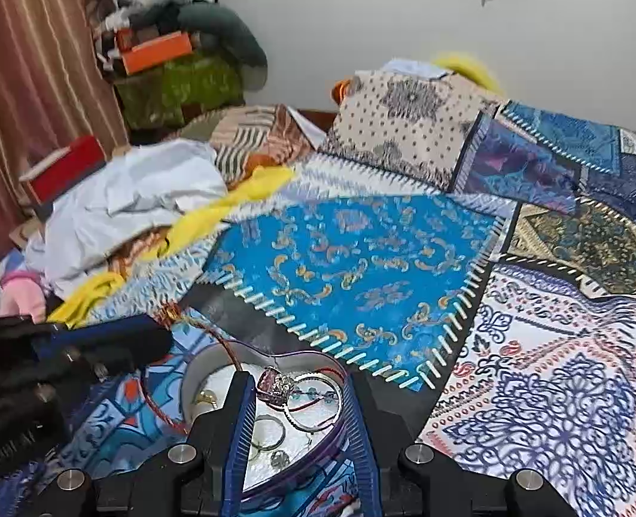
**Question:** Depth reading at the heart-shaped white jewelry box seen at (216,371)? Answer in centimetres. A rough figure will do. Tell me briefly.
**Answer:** The depth is 22 centimetres.

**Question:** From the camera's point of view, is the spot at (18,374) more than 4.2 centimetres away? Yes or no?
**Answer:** Yes.

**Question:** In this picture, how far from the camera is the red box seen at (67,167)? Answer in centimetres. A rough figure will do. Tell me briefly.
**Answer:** 94 centimetres.

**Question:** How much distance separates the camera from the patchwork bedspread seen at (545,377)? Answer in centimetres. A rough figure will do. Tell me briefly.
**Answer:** Roughly 19 centimetres from the viewpoint.

